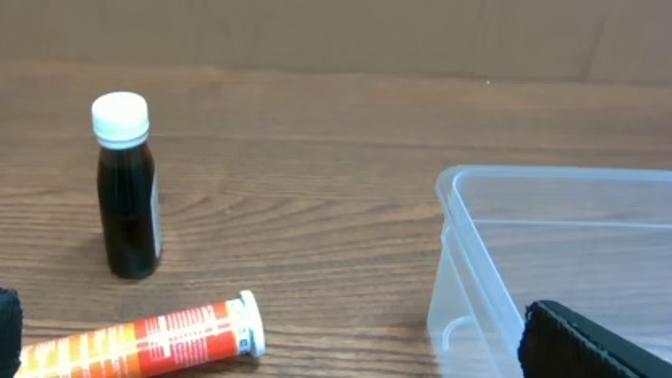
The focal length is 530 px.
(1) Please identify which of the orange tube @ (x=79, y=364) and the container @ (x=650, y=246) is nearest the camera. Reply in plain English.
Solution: Comparing the orange tube @ (x=79, y=364) with the container @ (x=650, y=246), the nearer to the camera is the orange tube.
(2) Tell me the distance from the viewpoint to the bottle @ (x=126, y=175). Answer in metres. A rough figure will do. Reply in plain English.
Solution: In this image, the depth of the bottle @ (x=126, y=175) is roughly 0.29 m.
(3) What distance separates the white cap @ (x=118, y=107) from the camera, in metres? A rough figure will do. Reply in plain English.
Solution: The estimated depth of the white cap @ (x=118, y=107) from the camera is 0.29 m.
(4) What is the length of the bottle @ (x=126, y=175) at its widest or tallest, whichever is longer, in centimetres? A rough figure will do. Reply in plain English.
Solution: The estimated length of the bottle @ (x=126, y=175) is 12 cm.
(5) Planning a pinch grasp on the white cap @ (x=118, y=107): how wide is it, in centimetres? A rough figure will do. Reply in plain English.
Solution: From the image, the width of the white cap @ (x=118, y=107) is estimated at 3 cm.
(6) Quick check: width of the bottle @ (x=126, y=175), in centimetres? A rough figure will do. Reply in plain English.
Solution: Width-wise, the bottle @ (x=126, y=175) comes in at 3 cm.
